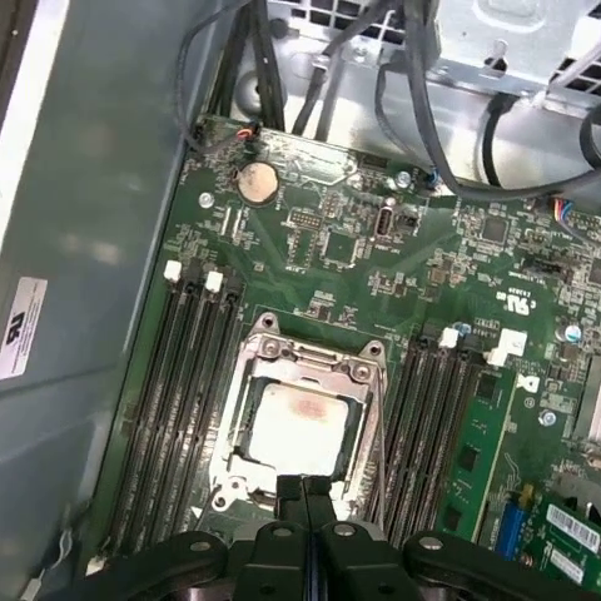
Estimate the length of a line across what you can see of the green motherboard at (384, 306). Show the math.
Real size ~ 18.0 cm
Edges: (382, 522), (386, 160)
Apparent size = sqrt((386 - 382)**2 + (522 - 160)**2) = 362 px
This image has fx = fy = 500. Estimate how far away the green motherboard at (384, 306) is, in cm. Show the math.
Depth = focal length * real size / apparent size = 500 * 18.0 / 362 = 24.9 cm
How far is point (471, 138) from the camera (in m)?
0.266
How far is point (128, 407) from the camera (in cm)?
25.0
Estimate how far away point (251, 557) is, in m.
0.102
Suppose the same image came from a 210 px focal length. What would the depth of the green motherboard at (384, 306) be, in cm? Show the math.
Depth = focal length * real size / apparent size = 210 * 18.0 / 362 = 10.4 cm
